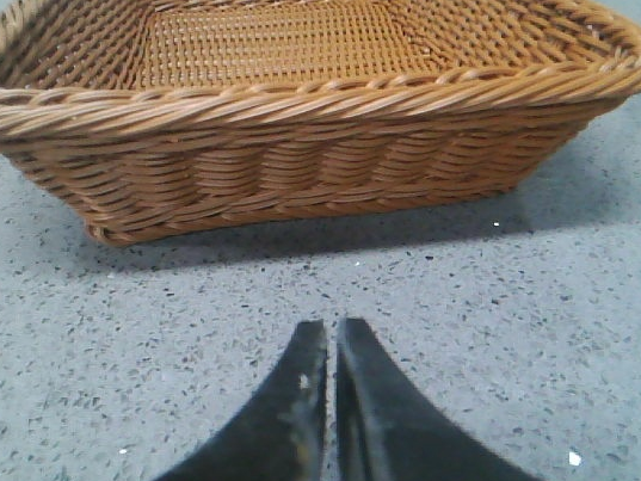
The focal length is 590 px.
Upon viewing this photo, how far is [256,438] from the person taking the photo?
7.1 centimetres

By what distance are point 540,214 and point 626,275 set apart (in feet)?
0.137

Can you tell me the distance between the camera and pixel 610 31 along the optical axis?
21.5 centimetres

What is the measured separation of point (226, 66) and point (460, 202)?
0.171 metres

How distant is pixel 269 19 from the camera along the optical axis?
1.342 ft

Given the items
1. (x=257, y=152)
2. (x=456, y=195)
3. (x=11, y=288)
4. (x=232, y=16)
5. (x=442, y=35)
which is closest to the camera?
(x=257, y=152)

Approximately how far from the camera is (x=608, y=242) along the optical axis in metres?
0.221

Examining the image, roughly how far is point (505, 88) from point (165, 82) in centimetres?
20.6

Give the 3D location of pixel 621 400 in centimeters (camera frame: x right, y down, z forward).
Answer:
(8.3, 4.4, 16.5)

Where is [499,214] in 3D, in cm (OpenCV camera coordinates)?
(7.2, -1.1, 23.6)

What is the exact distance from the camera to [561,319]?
19.0cm

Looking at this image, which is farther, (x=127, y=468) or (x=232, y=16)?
(x=232, y=16)

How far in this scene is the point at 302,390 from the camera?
0.084 metres

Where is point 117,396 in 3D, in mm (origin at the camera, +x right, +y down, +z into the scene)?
(-57, 44, 169)

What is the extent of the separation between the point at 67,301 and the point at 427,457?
165 mm

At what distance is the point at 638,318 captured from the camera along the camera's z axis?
18.9 centimetres

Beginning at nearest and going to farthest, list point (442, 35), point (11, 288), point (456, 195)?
point (11, 288)
point (456, 195)
point (442, 35)

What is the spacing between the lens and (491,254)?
216mm

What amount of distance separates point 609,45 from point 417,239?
100mm

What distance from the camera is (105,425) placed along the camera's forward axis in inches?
6.35

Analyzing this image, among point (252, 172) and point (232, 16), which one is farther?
point (232, 16)

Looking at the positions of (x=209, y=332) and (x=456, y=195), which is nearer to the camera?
(x=209, y=332)

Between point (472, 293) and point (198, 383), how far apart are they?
0.308ft
